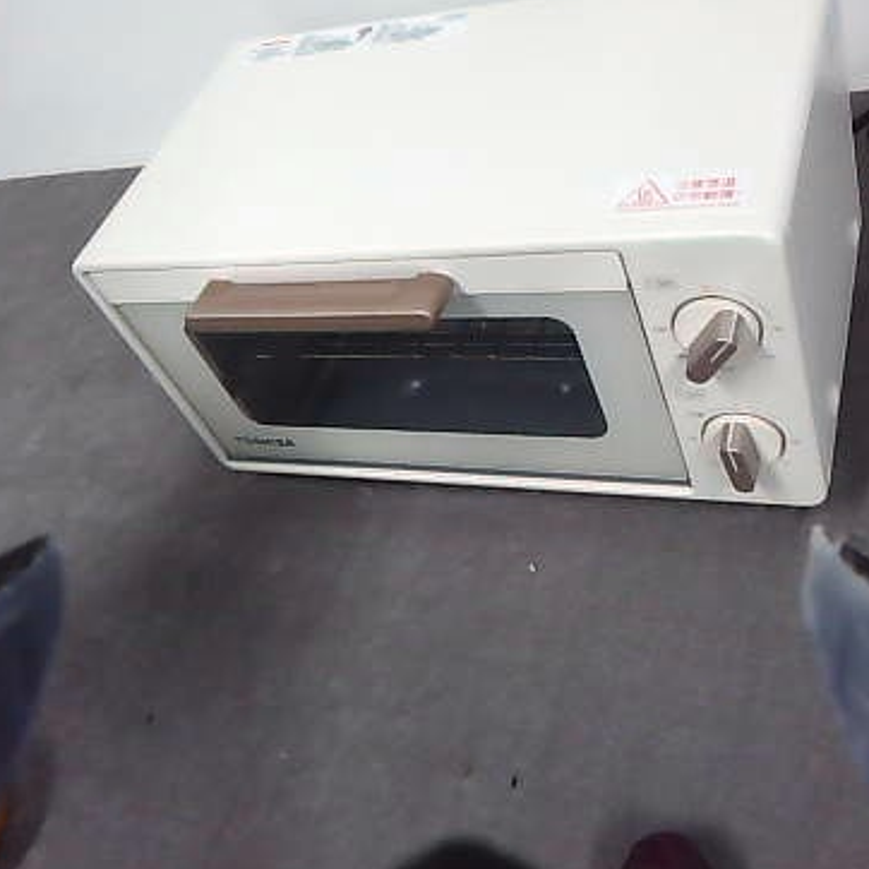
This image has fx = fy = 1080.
Question: Tell me how much farther the gripper must advance to line up with the oven.
Answer: 354 millimetres

Question: Is the oven on the left or right of the gripper as seen in the photo?
Answer: right

